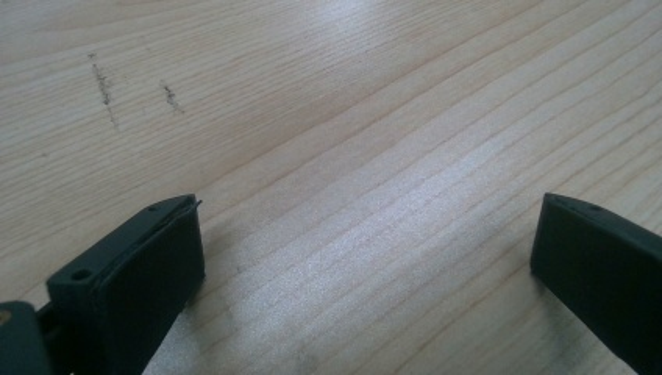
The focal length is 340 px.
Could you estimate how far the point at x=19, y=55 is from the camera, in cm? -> I'd say 13.4 centimeters.
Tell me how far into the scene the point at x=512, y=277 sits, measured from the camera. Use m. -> The depth is 0.095 meters.
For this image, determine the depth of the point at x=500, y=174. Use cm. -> Roughly 10.9 centimeters.
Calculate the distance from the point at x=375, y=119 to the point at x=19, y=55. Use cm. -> Somewhere around 14.3 centimeters.
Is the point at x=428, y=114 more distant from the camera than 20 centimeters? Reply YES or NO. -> NO
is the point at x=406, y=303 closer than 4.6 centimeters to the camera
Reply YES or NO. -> NO
